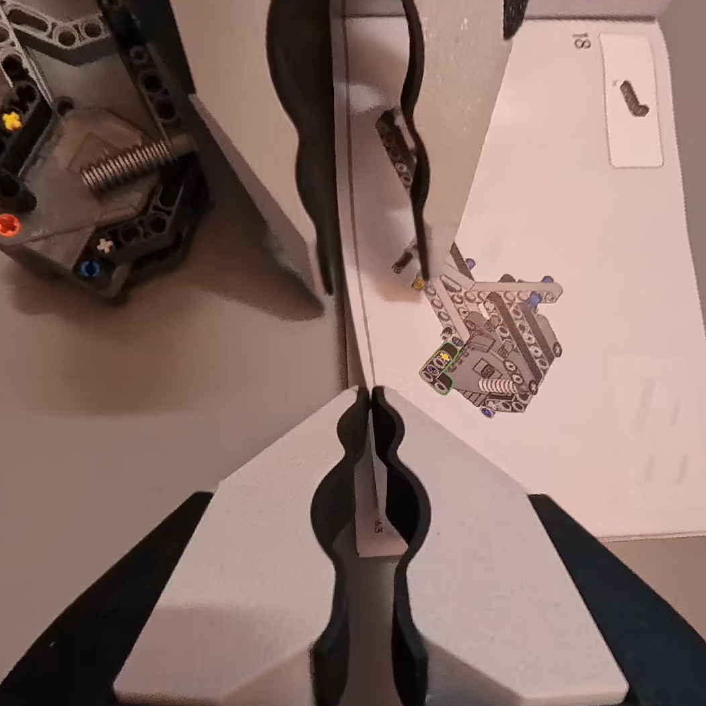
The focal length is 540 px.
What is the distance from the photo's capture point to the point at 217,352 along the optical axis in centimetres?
18.5

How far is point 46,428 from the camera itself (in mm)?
174

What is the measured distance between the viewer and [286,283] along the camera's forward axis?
19.3 centimetres

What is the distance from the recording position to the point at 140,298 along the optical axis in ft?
0.623

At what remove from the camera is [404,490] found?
0.330ft

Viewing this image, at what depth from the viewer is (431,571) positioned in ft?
0.246

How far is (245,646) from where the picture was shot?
0.064 meters

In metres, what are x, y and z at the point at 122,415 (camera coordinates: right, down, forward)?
(-0.074, 0.023, 0.176)

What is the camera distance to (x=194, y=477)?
0.170 meters

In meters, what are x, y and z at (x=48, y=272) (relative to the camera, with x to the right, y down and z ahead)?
(-0.098, -0.023, 0.186)

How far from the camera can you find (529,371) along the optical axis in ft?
0.606
